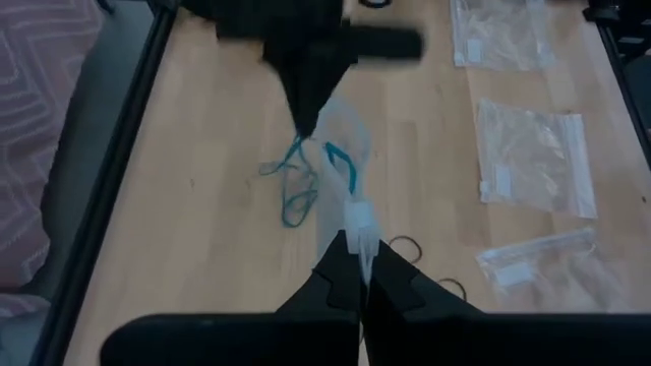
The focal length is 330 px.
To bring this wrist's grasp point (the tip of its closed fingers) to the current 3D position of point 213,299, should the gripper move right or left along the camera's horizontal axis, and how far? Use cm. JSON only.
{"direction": "left", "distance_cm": 13.9}

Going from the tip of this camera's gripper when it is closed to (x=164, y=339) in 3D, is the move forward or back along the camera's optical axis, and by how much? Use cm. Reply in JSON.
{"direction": "back", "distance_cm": 7.4}

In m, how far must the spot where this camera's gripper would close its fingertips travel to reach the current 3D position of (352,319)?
0.074

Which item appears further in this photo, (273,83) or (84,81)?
(84,81)

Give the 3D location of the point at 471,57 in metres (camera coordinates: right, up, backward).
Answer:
(0.231, 0.207, -0.527)

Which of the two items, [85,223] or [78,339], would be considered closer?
[78,339]

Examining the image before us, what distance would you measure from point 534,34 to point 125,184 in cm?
67.6

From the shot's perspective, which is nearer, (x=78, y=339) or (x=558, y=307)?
(x=78, y=339)

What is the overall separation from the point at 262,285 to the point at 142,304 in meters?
0.133

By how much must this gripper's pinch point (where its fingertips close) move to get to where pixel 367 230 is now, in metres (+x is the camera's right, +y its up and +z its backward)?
(0.001, 0.007, 0.018)

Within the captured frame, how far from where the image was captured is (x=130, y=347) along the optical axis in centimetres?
3.6

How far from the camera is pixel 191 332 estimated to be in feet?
0.116

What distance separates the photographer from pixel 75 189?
1.104 metres

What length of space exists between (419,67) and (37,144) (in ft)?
3.826

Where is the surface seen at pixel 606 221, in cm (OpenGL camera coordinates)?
(36.6, -4.6, -42.7)

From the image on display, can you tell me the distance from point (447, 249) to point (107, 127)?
4.206ft

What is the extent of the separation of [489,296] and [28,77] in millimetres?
1310

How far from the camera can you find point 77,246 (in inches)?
14.44

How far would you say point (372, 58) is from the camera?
22.1 centimetres

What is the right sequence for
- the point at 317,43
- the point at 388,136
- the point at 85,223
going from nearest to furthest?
the point at 317,43 → the point at 85,223 → the point at 388,136

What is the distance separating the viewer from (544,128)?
48.0cm

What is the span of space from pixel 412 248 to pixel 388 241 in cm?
3.1

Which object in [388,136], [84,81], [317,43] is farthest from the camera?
[84,81]

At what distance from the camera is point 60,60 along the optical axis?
1091 millimetres

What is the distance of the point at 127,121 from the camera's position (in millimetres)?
437

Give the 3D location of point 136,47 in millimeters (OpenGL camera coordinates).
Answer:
(-811, 589, -1384)

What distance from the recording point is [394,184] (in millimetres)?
434
